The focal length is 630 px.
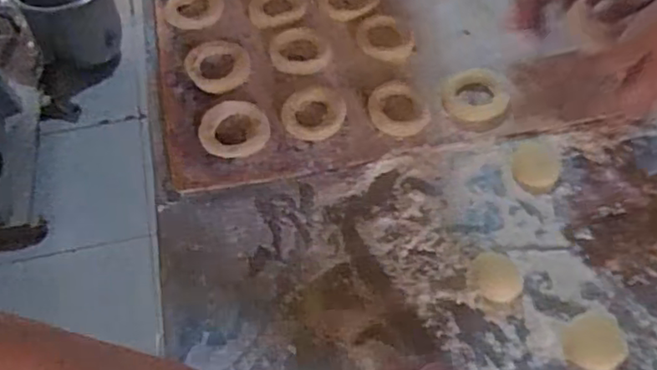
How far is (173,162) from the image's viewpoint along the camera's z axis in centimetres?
57.9

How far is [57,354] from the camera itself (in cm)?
38.2

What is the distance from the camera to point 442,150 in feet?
1.936

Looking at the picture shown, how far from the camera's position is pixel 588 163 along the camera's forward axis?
584 mm

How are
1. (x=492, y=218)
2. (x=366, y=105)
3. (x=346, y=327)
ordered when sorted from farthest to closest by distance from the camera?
(x=366, y=105) → (x=492, y=218) → (x=346, y=327)

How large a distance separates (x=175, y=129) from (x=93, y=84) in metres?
1.439

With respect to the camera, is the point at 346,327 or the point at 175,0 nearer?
the point at 346,327

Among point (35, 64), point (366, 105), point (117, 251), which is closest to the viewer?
point (366, 105)

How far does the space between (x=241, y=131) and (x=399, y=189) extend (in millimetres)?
156

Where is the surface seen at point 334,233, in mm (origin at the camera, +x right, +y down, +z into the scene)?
(5, 42, 544)

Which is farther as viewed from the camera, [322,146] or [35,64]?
[35,64]

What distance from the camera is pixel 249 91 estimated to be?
0.608 meters

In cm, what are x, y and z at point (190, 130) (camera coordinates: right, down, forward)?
(-12.9, -5.1, 58.9)

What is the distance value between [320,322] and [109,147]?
4.779 feet

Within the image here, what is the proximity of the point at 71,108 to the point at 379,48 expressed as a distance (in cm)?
141.6

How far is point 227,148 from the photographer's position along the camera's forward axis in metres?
0.576

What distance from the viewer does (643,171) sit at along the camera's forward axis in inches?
22.75

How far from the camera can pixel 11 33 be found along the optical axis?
2.040 metres

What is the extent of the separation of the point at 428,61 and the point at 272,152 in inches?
7.44

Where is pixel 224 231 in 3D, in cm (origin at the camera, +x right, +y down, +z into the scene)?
(-9.0, 4.0, 54.3)

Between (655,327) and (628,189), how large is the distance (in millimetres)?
132

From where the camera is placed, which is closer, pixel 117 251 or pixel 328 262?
pixel 328 262

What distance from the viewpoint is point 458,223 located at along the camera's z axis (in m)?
0.547
